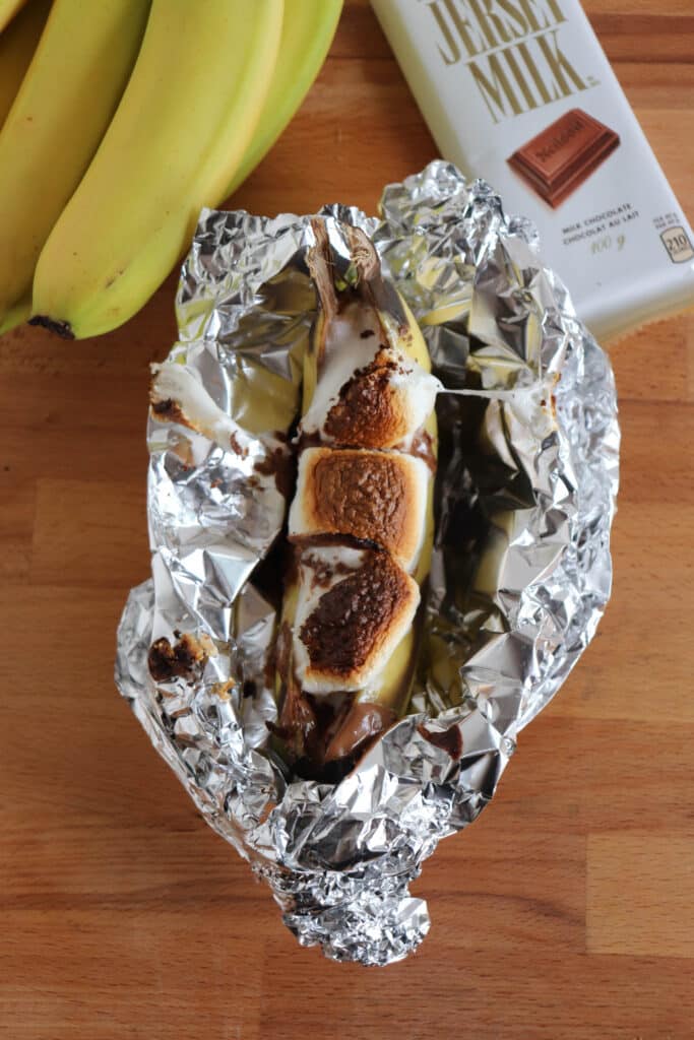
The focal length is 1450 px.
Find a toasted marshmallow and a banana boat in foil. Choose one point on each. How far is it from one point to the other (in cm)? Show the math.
Toasted marshmallow: pixel (349, 616), depth: about 47.1 cm
Banana boat in foil: pixel (348, 514), depth: about 47.6 cm
Difference across the image: about 3.3 cm
Depth difference = 47.6 - 47.1 = 0.5 cm
Straight-line distance = sqrt(difference across the image^2 + depth difference^2) = sqrt(3.3^2 + 0.5^2) = 3.3 cm
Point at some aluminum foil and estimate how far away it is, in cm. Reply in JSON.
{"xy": [479, 555], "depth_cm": 51.0}
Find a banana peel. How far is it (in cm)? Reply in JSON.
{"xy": [391, 687], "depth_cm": 48.2}
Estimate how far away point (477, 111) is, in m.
0.553
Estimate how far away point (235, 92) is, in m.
0.491
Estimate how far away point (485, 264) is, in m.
0.516
